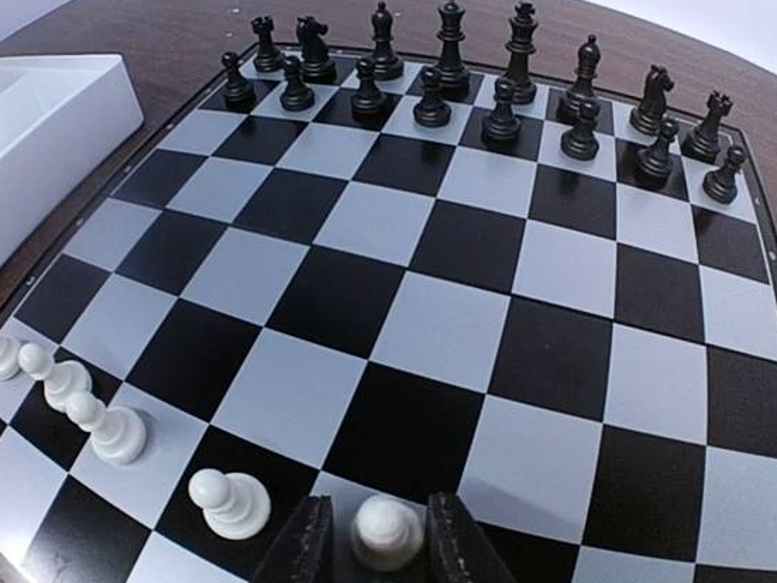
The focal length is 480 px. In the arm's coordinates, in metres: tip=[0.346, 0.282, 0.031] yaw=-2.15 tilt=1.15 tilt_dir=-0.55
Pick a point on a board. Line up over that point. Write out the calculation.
Board: at (334, 307)
Going straight down, the gripper lands at: (380, 518)
Error right in the picture ≈ -0.013 m
Error up in the picture ≈ 0.060 m
Picture right, in the arm's axes = (cos(yaw), sin(yaw)) = (cos(-2.15), sin(-2.15)) = (-0.547, -0.837)
Picture up, in the arm's axes = (-sin(yaw), cos(yaw)) = (0.837, -0.547)
Move = error right × picture right + error up × picture up = -0.013 × (-0.547, -0.837) + 0.060 × (0.837, -0.547) = (0.057, -0.022) m
Goal = tip + move = (0.346, 0.282) + (0.057, -0.022) = (0.403, 0.260) m
Distance to move = √(0.057² + (-0.022)²) = 0.061 m
Already lined up (within 0.02 m)? 0.061 ≥ 0.02, so no
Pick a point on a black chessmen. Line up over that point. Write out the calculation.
Black chessmen: at (645, 116)
Going straight down, the gripper lands at: (380, 518)
Error right in the picture ≈ 0.119 m
Error up in the picture ≈ 0.146 m
Picture right, in the arm's axes = (cos(yaw), sin(yaw)) = (cos(-2.15), sin(-2.15)) = (-0.547, -0.837)
Picture up, in the arm's axes = (-sin(yaw), cos(yaw)) = (0.837, -0.547)
Move = error right × picture right + error up × picture up = 0.119 × (-0.547, -0.837) + 0.146 × (0.837, -0.547) = (0.057, -0.179) m
Goal = tip + move = (0.346, 0.282) + (0.057, -0.179) = (0.403, 0.103) m
Distance to move = √(0.057² + (-0.179)²) = 0.188 m
Already lined up (within 0.02 m)? 0.188 ≥ 0.02, so no
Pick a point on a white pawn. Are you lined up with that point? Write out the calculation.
White pawn: at (234, 501)
Going straight down, the gripper lands at: (380, 518)
Error right in the picture ≈ -0.029 m
Error up in the picture ≈ 0.001 m
Picture right, in the arm's axes = (cos(yaw), sin(yaw)) = (cos(-2.15), sin(-2.15)) = (-0.547, -0.837)
Picture up, in the arm's axes = (-sin(yaw), cos(yaw)) = (0.837, -0.547)
Move = error right × picture right + error up × picture up = -0.029 × (-0.547, -0.837) + 0.001 × (0.837, -0.547) = (0.017, 0.024) m
Goal = tip + move = (0.346, 0.282) + (0.017, 0.024) = (0.363, 0.306) m
Distance to move = √(0.017² + 0.024²) = 0.029 m
Lined up (within 0.02 m)? 0.029 ≥ 0.02, so no
